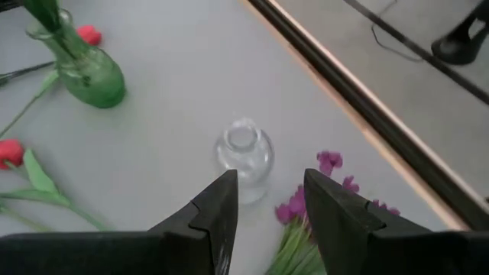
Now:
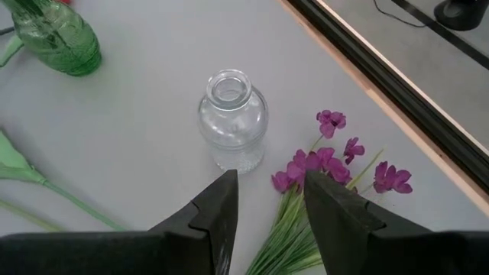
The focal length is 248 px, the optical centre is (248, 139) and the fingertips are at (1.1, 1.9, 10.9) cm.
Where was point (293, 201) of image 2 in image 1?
[295, 232]
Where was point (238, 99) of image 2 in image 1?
[249, 145]
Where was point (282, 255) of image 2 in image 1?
out of view
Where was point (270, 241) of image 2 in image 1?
[272, 269]
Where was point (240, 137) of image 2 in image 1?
[249, 175]
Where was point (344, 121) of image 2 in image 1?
[341, 161]
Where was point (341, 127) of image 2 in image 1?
[339, 166]
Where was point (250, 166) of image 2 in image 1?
[256, 197]
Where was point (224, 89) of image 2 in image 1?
[237, 136]
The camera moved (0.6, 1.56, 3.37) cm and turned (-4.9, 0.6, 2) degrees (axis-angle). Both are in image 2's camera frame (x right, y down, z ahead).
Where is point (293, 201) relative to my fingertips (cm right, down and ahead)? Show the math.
Same point in image 1: (295, 232)
Lens distortion: small
With the camera's turn undone = (295, 232) rotated by (4.9, -0.6, -2) degrees = (294, 207)
Disparity in y = 207 − 201 = 6 px, too small to triangulate
Depth by eye ≈ 26.7 cm
Right of the camera = (x − centre x) × depth / focal length = (293 − 248) × 26.7 / 248 = 4.8 cm
Down from the camera = (y − centre y) × depth / focal length = (201 − 139) × 26.7 / 248 = 6.7 cm
Offset = (right, down, depth) − fingertips = (4.8, 6.7, 26.7) − (1.1, 1.9, 10.9) = (3.7, 4.8, 15.8) cm
Between the fingers? no
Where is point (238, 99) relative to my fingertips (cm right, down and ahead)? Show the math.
Same point in image 1: (249, 145)
Lens distortion: small
With the camera's turn undone = (249, 145) rotated by (4.9, -0.6, -2) degrees = (246, 124)
Disparity in y = 124 − 99 = 25 px
Pixels from centre = 124 − 139 = -15 px
Depth = (focal length × move down − pixels from centre × move ahead) / disparity = (248 × 1.56 − (-15) × 3.37) / 25 = (386.88 − (-50.55)) / 25 = 437.43 / 25 = 17.5 cm
Right of the camera = (x − centre x) × depth / focal length = (238 − 248) × 17.5 / 248 = -0.7 cm
Down from the camera = (y − centre y) × depth / focal length = (99 − 139) × 17.5 / 248 = -2.8 cm
Offset = (right, down, depth) − fingertips = (-0.7, -2.8, 17.5) − (1.1, 1.9, 10.9) = (-1.8, -4.7, 6.6) cm
Between the fingers? no
